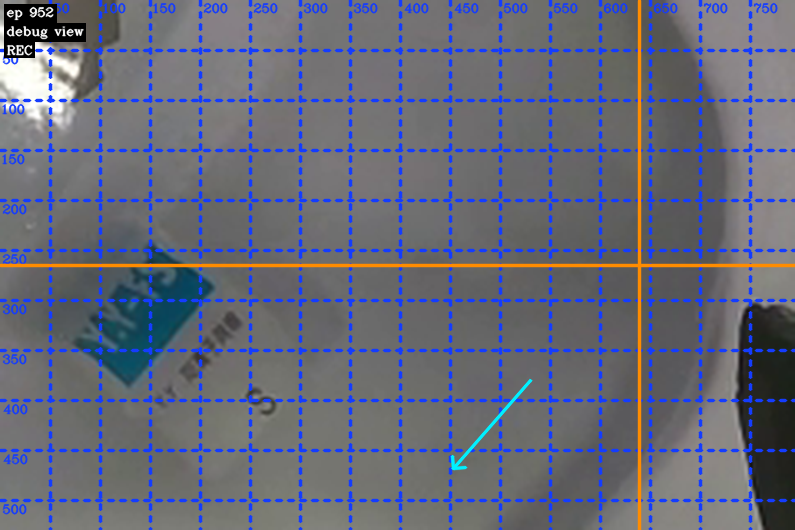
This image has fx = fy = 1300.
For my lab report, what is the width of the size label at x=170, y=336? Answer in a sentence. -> The real width of the size label at x=170, y=336 is roughly 2.7 cm.
